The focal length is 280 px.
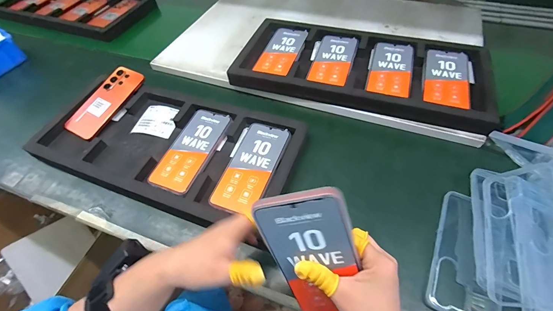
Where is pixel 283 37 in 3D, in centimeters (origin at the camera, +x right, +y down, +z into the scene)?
(1.6, -26.7, 63.0)

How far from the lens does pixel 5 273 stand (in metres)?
0.797

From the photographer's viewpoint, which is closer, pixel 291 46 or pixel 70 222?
pixel 291 46

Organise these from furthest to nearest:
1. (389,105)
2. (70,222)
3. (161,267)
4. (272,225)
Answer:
(70,222), (389,105), (161,267), (272,225)

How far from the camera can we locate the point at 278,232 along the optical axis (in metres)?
0.252

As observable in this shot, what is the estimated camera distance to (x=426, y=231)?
40.0cm

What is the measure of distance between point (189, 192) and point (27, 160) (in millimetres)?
351

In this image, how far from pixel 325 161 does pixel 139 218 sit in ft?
1.062

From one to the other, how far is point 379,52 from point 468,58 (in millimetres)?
169

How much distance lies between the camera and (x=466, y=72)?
52.7 cm

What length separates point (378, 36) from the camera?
0.605m

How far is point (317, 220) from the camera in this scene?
237 millimetres

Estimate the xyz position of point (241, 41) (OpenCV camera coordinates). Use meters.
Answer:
(-0.087, -0.285, 0.692)

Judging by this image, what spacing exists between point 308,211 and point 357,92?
0.335 meters

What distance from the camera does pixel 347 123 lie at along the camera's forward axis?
51.4cm

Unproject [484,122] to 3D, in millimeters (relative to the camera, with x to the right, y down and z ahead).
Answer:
(336, -54, 447)

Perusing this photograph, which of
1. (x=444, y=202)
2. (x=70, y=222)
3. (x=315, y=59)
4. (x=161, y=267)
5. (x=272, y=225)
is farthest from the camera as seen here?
(x=70, y=222)

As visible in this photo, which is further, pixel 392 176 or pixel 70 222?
pixel 70 222

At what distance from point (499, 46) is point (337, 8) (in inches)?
15.67

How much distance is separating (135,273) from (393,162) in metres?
0.404

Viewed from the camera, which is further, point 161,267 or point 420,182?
point 420,182

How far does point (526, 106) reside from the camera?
429 millimetres

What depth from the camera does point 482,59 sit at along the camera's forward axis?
1.786 ft
